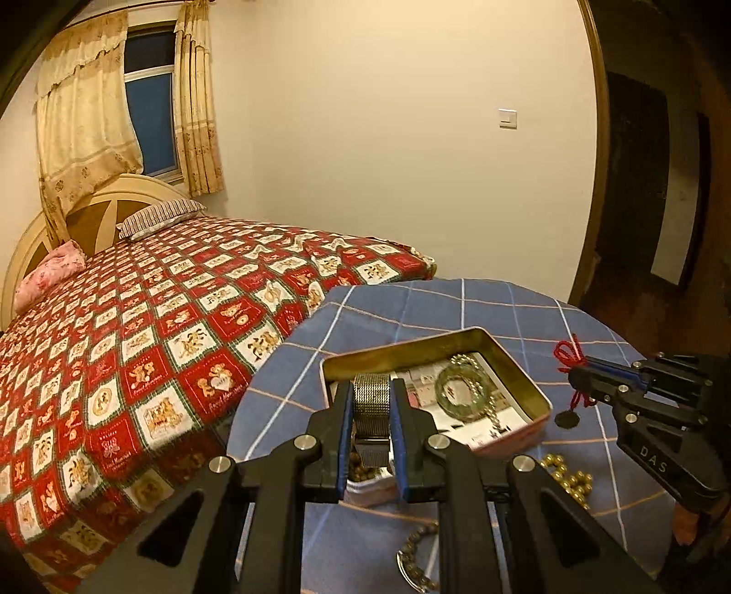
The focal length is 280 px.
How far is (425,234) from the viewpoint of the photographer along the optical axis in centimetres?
158.3

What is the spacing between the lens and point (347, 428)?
0.086 metres

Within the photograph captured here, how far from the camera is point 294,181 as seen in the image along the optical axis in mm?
2011

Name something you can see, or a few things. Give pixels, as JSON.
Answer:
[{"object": "mesh watch band", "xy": [373, 402]}, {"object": "tin", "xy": [516, 361]}]

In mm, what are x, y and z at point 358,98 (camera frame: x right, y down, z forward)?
(-64, -1329, 1353)

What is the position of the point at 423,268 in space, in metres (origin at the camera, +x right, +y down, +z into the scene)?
(0.132, -0.111, 0.666)

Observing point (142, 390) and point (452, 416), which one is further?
point (142, 390)

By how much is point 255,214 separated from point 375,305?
7.655ft

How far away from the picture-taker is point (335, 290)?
45.7 cm

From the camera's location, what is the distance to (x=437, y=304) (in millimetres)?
455

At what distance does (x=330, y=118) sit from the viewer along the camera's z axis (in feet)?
5.040

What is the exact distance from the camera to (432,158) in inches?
51.77

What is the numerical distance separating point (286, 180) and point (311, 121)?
577 mm

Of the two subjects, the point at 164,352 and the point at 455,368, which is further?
the point at 164,352

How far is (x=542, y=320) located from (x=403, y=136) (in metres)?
1.380

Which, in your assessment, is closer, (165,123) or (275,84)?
(165,123)

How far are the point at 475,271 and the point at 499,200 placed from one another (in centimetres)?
43.4

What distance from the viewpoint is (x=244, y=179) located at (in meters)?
2.091
